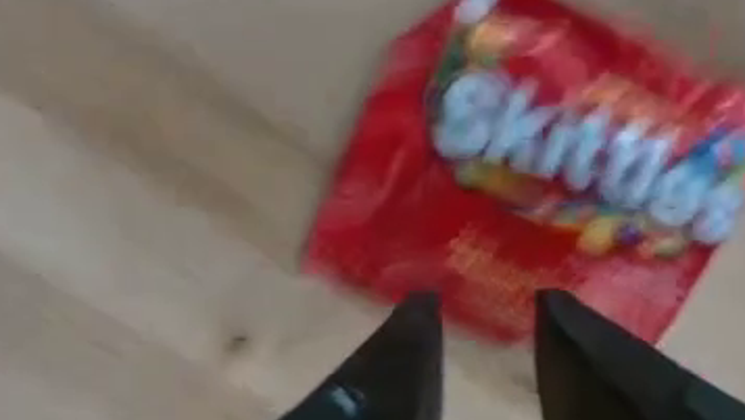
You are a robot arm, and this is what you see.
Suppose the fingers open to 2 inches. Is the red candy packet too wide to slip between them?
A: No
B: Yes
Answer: B
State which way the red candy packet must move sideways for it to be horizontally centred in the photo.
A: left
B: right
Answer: A
